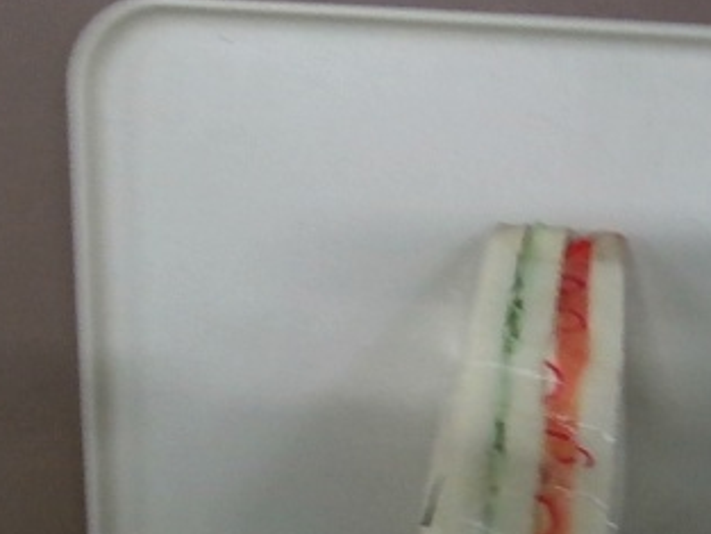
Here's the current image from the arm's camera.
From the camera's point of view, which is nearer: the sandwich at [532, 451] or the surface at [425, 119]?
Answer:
the sandwich at [532, 451]
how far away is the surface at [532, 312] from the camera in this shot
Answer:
~29.0 cm
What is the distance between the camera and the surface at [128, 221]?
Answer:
~34.5 cm
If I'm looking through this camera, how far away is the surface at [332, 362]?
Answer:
~34.3 cm
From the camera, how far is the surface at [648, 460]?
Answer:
~32.8 cm
